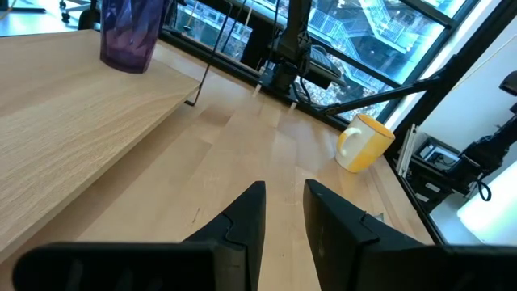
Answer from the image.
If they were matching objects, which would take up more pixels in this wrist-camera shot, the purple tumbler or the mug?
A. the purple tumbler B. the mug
A. the purple tumbler
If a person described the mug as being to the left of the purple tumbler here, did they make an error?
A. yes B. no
A. yes
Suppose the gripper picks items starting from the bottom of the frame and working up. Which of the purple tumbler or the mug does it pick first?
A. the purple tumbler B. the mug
B. the mug
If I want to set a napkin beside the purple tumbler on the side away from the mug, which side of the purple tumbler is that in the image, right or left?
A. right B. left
B. left
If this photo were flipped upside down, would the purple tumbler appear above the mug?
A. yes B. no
B. no
